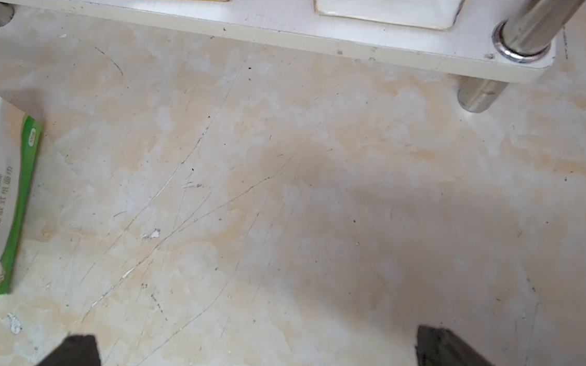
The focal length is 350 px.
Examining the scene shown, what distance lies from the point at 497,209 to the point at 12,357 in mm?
359

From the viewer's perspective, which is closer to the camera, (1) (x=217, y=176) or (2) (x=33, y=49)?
(1) (x=217, y=176)

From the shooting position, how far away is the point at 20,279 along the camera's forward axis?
0.253m

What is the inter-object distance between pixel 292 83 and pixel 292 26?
0.217 ft

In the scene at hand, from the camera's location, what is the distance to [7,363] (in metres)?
0.235

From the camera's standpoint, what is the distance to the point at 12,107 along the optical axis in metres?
0.249

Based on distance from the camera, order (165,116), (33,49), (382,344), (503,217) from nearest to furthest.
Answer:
(382,344) < (503,217) < (165,116) < (33,49)

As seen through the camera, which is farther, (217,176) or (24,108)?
(24,108)

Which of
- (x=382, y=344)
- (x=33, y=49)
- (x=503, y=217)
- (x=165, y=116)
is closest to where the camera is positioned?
(x=382, y=344)

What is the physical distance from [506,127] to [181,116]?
0.843 feet

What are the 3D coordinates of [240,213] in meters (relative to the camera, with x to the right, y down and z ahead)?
(-0.041, 0.021, 0.265)

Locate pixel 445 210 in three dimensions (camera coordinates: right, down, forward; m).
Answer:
(0.106, 0.017, 0.263)

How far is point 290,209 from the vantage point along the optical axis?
26.5cm

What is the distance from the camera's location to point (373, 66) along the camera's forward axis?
30.0cm

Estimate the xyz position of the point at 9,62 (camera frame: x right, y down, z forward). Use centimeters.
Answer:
(-28.6, -11.3, 31.5)

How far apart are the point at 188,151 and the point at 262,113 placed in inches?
2.69

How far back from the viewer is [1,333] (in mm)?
241

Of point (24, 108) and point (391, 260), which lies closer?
point (391, 260)

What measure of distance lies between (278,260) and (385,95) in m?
0.150

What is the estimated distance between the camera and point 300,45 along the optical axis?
9.57 inches

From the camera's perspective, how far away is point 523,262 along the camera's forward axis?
252 millimetres

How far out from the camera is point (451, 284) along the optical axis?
0.815 ft
